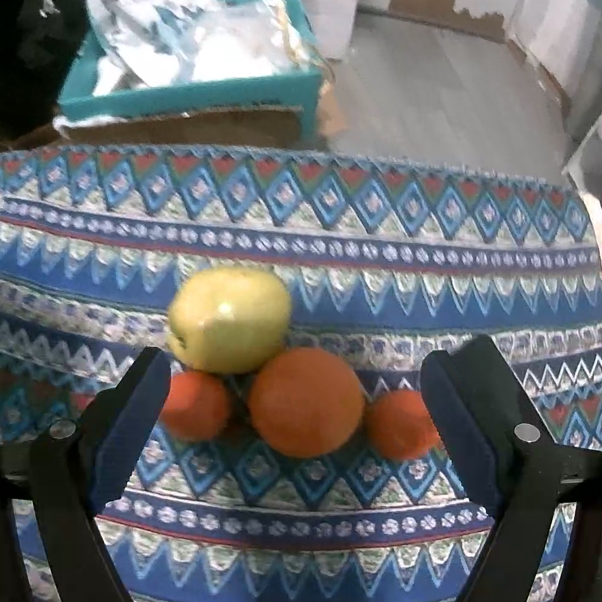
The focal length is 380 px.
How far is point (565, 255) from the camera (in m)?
0.288
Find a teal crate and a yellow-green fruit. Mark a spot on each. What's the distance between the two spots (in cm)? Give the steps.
Teal crate: pixel (291, 89), depth ≈ 44.2 cm
Yellow-green fruit: pixel (230, 314), depth ≈ 20.7 cm
Difference across the image ≈ 24.5 cm
Depth difference = 44.2 − 20.7 = 23.5 cm
Total distance = √(difference across the image² + depth difference²) = √(24.5² + 23.5²) = 33.9 cm
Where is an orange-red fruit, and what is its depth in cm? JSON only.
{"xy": [304, 402], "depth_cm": 19.2}
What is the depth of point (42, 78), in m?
0.551
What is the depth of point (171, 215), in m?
0.294
